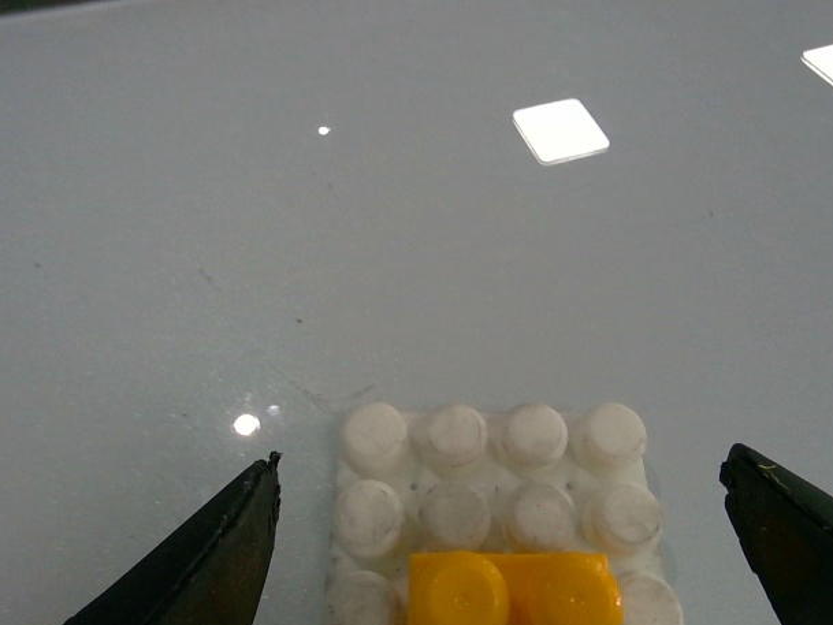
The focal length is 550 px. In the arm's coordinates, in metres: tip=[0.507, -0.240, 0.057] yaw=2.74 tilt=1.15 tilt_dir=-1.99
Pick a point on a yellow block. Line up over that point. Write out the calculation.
Yellow block: pixel (506, 602)
Where the gripper would land: (456, 547)
Error right in the image ≈ 0.013 m
Error up in the image ≈ -0.014 m
Image right, in the arm's axes = (cos(yaw), sin(yaw)) = (cos(2.74), sin(2.74)) = (-0.920, 0.391)
Image up, in the arm's axes = (-sin(yaw), cos(yaw)) = (-0.391, -0.920)
Move = error right × image right + error up × image up = 0.013 × (-0.920, 0.391) + (-0.014) × (-0.391, -0.920) = (-0.006, 0.018) m
Goal = tip + move = (0.507, -0.240) + (-0.006, 0.018) = (0.501, -0.222) m
Length of the move = √((-0.006)² + 0.018²) = 0.019 m
Lined up before the move (within 0.02 m)? 0.019 < 0.02, so yes
